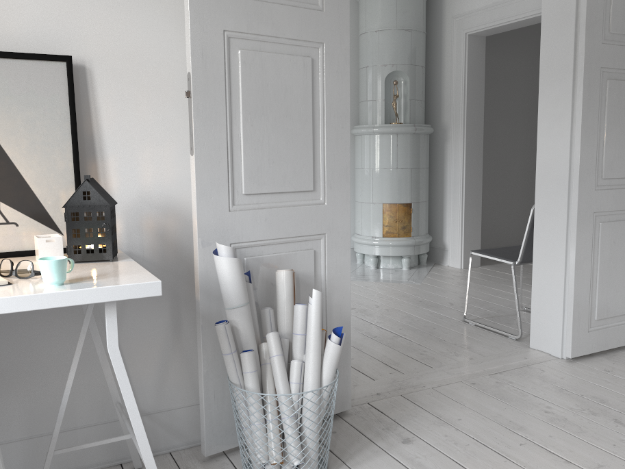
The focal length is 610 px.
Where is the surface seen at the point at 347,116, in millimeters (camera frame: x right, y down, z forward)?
(136, -462, 2366)

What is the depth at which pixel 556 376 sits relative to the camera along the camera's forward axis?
293cm

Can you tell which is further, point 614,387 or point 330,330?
point 614,387

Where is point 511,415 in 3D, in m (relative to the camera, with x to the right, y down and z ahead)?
(0.82, 0.75, 2.50)

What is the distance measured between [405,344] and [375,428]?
1.11 meters

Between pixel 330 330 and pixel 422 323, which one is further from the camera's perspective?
pixel 422 323

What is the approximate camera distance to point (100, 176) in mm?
2030

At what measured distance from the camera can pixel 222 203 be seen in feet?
6.84

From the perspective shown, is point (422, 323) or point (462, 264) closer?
point (422, 323)

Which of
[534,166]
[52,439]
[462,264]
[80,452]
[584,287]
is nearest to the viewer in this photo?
[52,439]

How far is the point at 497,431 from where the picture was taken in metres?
2.35

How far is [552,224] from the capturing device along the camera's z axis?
317cm

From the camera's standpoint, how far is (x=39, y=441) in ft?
6.68

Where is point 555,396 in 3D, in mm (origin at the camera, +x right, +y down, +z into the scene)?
(1082, 722, 2686)

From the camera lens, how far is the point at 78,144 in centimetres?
199

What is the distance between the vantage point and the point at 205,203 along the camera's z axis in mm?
2046

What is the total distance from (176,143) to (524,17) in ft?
12.2

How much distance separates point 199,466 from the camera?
2.13 metres

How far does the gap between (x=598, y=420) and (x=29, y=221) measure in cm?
225

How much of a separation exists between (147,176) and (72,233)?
15.3 inches

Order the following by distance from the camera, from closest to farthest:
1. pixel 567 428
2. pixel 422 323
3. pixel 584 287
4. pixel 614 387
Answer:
pixel 567 428
pixel 614 387
pixel 584 287
pixel 422 323

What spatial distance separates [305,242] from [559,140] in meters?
1.59

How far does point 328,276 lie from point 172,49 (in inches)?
39.8
